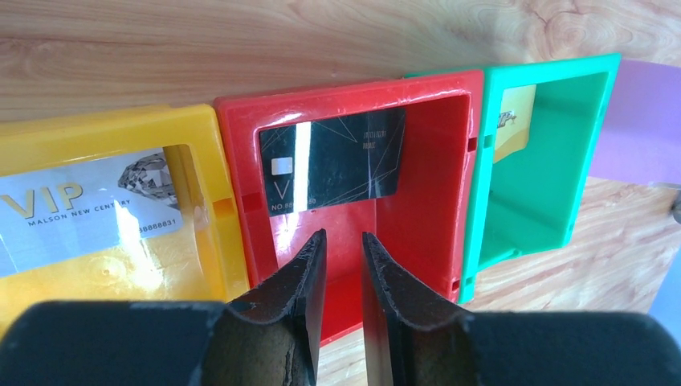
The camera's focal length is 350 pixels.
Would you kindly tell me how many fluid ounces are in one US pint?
16 US fluid ounces.
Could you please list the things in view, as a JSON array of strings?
["yellow bin", "silver VIP card", "red bin", "black card", "green bin", "gold card", "purple object", "blue object", "wood-grain surface", "black gripper fingers"]
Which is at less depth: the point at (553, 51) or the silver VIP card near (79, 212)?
Closer: the silver VIP card near (79, 212)
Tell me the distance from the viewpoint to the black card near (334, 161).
Estimated at 0.186 m.
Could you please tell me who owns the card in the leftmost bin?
I'm afraid I can't tell who owns that card from the photo.
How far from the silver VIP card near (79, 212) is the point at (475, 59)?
The distance is about 0.264 m.
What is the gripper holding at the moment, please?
Nothing that I can see.
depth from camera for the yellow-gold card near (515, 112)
It's 0.241 m away.
